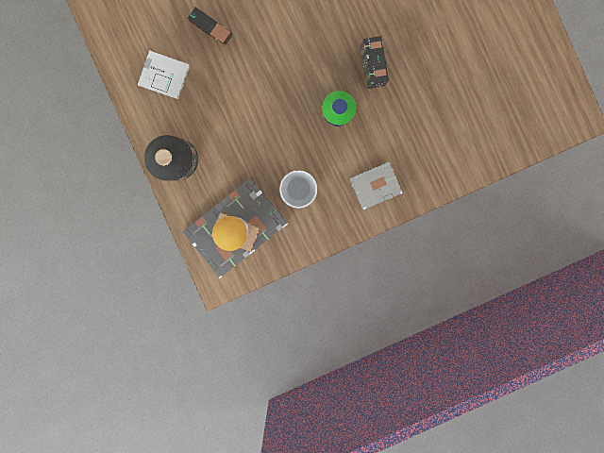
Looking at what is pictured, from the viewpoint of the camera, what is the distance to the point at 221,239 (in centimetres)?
277.1

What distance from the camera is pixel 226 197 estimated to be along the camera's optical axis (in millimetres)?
3047

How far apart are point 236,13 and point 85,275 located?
0.95 meters

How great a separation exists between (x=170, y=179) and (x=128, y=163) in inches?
34.74

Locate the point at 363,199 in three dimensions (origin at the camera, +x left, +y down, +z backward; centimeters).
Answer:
(-12.7, -5.5, -304.7)

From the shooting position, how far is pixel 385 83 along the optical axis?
296.9 cm

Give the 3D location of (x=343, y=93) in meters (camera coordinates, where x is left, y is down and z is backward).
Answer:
(-0.082, -0.263, -2.938)

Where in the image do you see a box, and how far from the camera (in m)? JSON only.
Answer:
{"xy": [376, 185], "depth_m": 3.046}

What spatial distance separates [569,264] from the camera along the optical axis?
3708mm

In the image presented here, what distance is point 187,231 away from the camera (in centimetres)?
304.9

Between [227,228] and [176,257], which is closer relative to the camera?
[227,228]

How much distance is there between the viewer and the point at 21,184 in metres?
3.70

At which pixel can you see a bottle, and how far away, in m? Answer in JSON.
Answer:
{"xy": [171, 158], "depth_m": 2.764}

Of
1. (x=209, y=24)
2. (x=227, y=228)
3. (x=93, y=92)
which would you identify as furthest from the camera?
(x=93, y=92)

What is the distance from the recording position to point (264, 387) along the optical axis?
3718mm

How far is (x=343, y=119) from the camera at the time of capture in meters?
2.94

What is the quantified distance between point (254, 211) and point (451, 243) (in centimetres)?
81.4

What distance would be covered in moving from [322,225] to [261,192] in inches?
5.69

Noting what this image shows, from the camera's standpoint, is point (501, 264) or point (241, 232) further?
point (501, 264)
